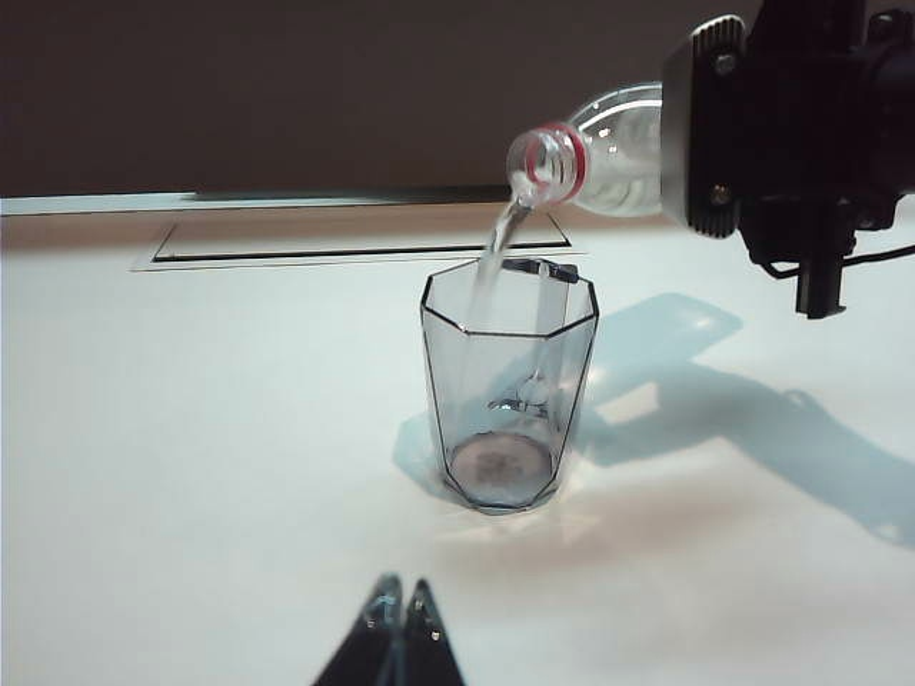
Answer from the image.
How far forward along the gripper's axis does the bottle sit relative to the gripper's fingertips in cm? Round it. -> 23 centimetres
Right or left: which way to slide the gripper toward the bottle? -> right
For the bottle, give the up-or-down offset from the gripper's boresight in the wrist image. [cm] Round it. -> 1 centimetre up
